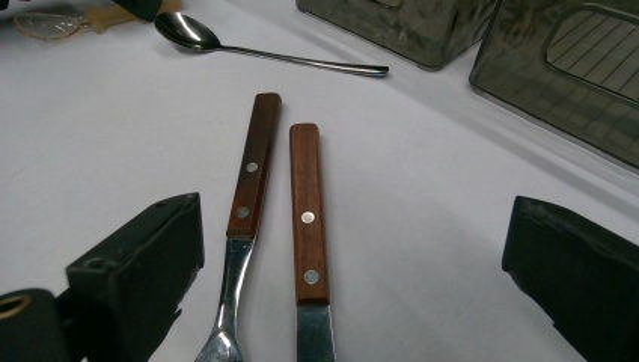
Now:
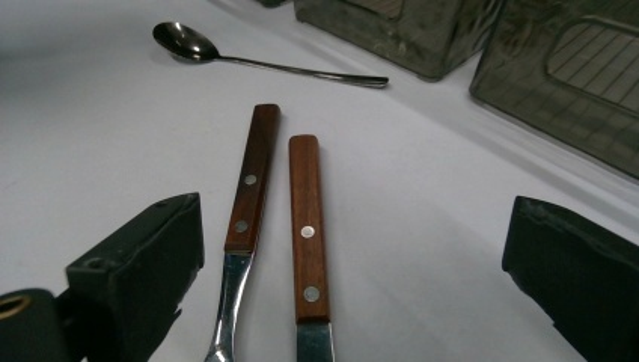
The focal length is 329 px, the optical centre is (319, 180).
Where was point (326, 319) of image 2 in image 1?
[325, 300]
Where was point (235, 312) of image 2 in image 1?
[237, 295]
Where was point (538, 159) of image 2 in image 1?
[537, 147]
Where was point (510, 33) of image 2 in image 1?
[510, 22]
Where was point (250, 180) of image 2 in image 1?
[252, 167]
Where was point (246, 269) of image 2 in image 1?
[247, 253]
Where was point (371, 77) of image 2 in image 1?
[371, 66]
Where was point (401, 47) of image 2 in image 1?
[402, 36]
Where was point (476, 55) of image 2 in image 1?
[477, 44]
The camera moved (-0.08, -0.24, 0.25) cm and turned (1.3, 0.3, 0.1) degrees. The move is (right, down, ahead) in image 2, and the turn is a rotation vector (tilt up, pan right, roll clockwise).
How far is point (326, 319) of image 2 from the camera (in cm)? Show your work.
In image 1: (325, 300)
Lens distortion: small
With the camera's turn undone = (325, 300) rotated by (-1.3, -0.3, -0.1) degrees = (324, 309)
Shift in y = 309 - 319 = -10 px
Pixels from centre = 309 - 180 = 129 px
Depth = (focal length * move down - pixels from centre * move ahead) / shift = (329 * (-0.24) - 129 * 0.25) / (-10) = (-78.96 - 32.25) / (-10) = -111.21 / (-10) = 11.1 cm
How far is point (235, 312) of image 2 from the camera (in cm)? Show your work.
In image 1: (237, 295)
Lens distortion: small
With the camera's turn undone = (237, 295) rotated by (-1.3, -0.3, -0.1) degrees = (235, 304)
Shift in y = 304 - 312 = -8 px, too small to triangulate
Estimated depth: about 12.7 cm
